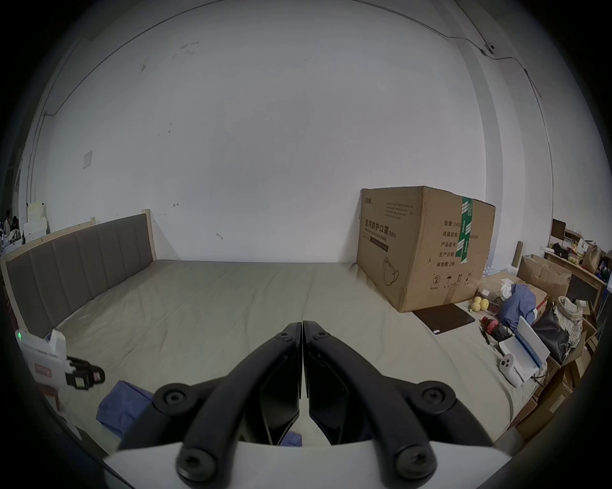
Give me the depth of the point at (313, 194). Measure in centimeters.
109.3 centimeters
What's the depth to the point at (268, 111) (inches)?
36.4 inches
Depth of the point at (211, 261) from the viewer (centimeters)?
109.6 centimeters
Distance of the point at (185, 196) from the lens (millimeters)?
1018 millimeters
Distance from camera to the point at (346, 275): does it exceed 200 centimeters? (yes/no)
no
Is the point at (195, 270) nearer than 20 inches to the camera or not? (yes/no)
no
